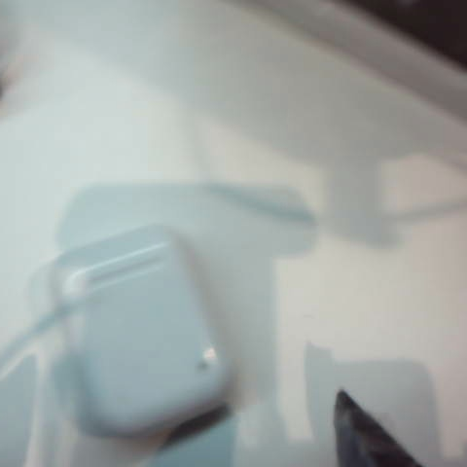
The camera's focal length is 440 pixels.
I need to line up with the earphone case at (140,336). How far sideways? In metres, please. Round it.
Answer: 0.01 to the left
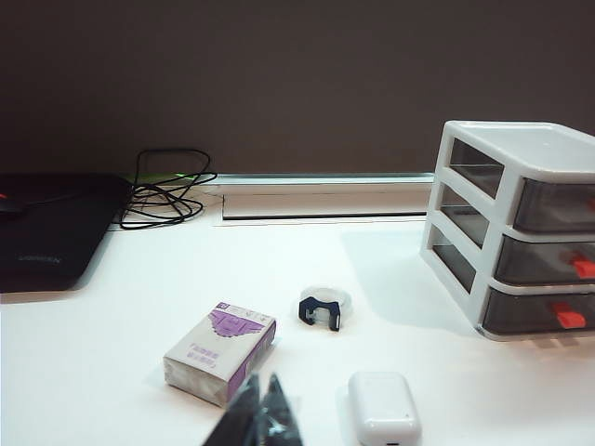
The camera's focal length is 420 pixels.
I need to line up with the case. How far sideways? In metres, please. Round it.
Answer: 0.06 to the right
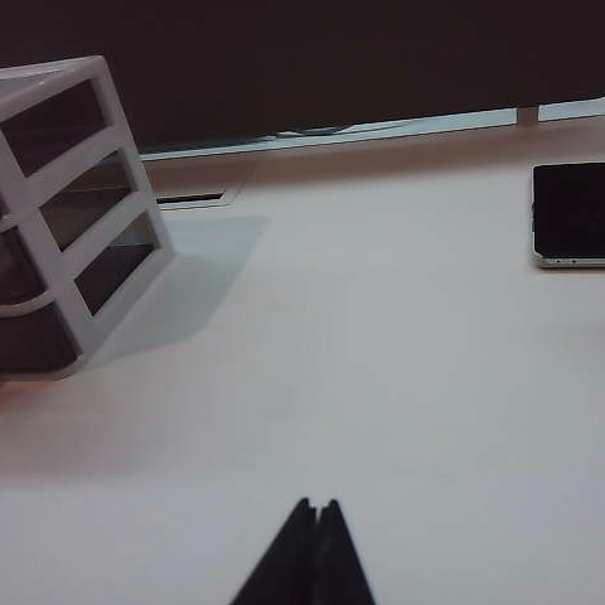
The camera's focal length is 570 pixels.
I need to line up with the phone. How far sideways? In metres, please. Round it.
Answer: 0.15 to the right
